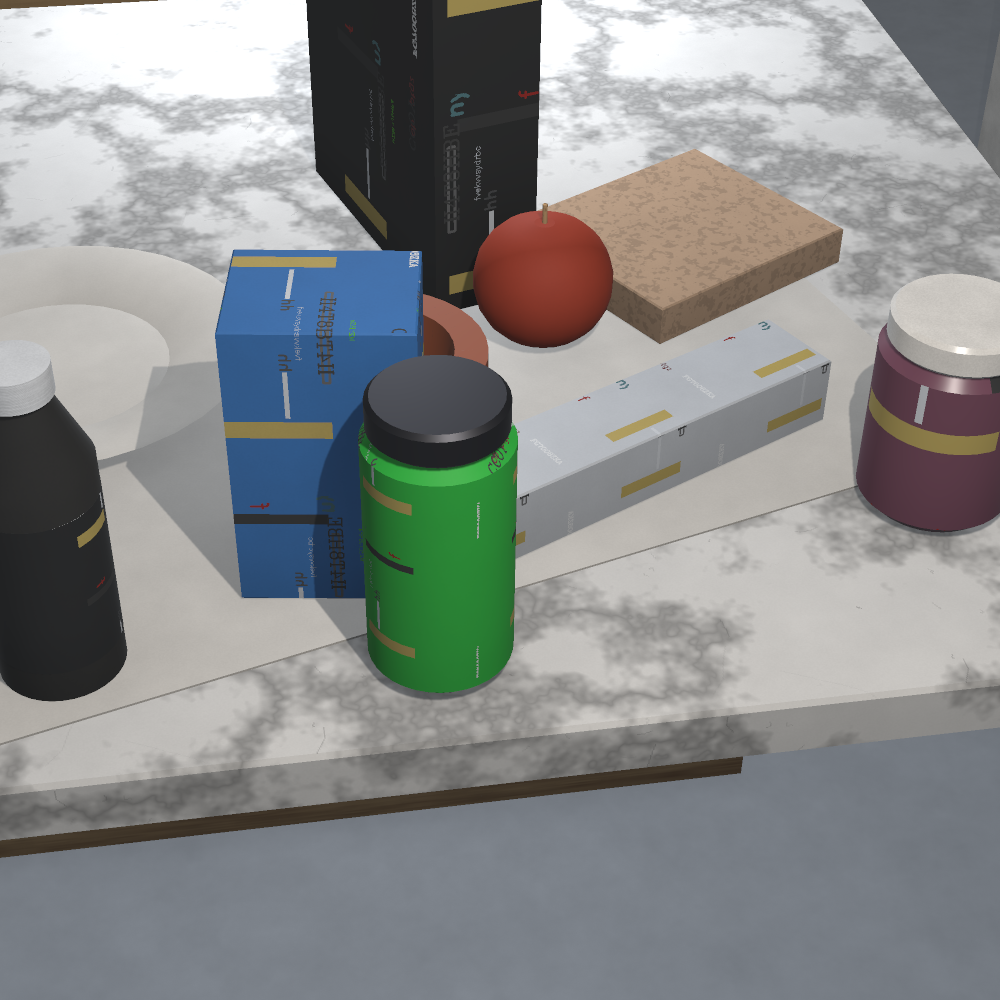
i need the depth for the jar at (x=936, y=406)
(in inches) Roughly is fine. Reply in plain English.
Relative to the camera, the jar at (x=936, y=406) sits at a depth of 30 inches.
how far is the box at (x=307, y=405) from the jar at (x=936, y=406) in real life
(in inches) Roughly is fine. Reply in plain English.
Going straight from the jar at (x=936, y=406) to the box at (x=307, y=405) covers 10 inches.
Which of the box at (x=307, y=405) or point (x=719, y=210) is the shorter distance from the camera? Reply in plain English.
Between point (x=719, y=210) and the box at (x=307, y=405), the nearer to the camera turns out to be the box at (x=307, y=405).
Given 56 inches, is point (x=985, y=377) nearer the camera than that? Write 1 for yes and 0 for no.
1
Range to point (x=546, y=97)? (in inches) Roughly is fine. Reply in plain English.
In this image, the depth of point (x=546, y=97) is roughly 46 inches.
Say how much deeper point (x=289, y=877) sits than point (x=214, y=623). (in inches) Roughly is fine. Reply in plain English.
Subtracting the depth of point (x=214, y=623) from that of point (x=289, y=877) gives 39 inches.
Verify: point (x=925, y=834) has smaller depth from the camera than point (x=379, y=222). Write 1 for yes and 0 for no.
0
